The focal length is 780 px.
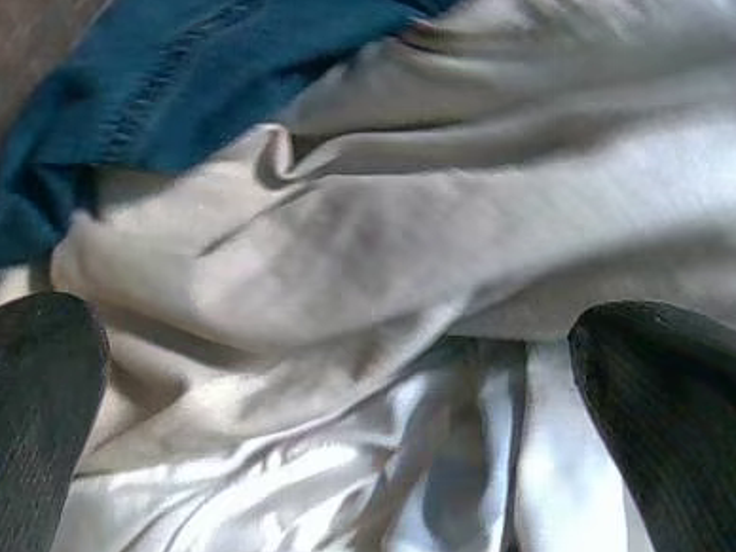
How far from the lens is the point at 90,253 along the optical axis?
0.744 feet

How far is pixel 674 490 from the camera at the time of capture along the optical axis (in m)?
0.08

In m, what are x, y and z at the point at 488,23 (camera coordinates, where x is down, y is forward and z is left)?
(-0.076, 0.232, -0.035)

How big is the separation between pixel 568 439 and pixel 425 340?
0.145 feet

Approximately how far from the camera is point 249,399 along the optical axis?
0.22m

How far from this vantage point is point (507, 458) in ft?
0.67

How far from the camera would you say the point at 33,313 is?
0.09 m

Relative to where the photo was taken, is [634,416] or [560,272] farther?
[560,272]

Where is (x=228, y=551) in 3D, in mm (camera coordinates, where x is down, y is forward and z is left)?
(72, 200, 37)

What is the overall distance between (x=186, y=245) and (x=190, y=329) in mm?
25

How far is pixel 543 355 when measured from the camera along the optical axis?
0.703ft

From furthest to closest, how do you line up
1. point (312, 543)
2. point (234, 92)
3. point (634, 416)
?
point (234, 92) > point (312, 543) > point (634, 416)

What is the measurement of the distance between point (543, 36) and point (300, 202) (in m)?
0.09

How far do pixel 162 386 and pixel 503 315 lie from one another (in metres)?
0.10

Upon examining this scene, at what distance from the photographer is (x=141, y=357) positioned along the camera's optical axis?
230 millimetres

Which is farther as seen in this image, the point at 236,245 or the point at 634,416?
the point at 236,245

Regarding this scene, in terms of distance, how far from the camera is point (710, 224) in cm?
21.1

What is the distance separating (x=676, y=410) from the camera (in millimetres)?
83

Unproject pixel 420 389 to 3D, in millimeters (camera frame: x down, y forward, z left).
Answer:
(31, 213, -13)

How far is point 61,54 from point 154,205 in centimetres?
14.5

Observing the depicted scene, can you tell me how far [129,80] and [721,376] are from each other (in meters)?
0.21

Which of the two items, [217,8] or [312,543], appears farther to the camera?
[217,8]

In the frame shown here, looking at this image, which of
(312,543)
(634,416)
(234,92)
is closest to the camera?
(634,416)
